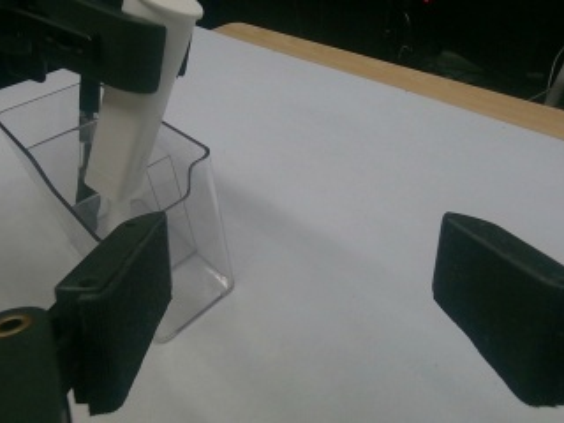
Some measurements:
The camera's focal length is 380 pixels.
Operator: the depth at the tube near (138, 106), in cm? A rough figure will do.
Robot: Roughly 14 cm from the viewpoint.
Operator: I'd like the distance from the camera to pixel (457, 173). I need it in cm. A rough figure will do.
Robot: Maybe 32 cm.
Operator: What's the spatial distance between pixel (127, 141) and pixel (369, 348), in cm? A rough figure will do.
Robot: Estimated: 16 cm.
